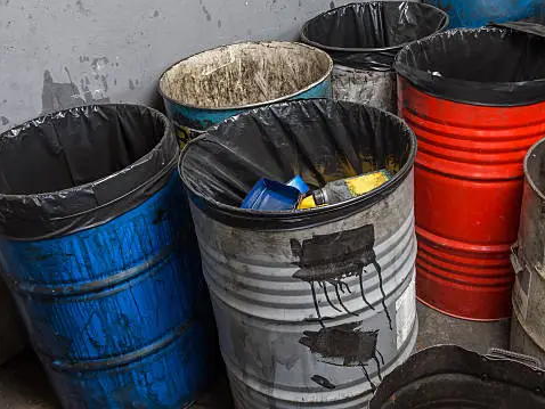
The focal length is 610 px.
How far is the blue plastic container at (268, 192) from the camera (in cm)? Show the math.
Edge pixels: (248, 192), (300, 200)
True size ~ 14.1 cm
Size in the image = sqrt((300 - 248)**2 + (200 - 192)**2) = 53 px
Depth = focal length * true size / size in the image = 610 * 14.1 / 53 = 162.3 cm
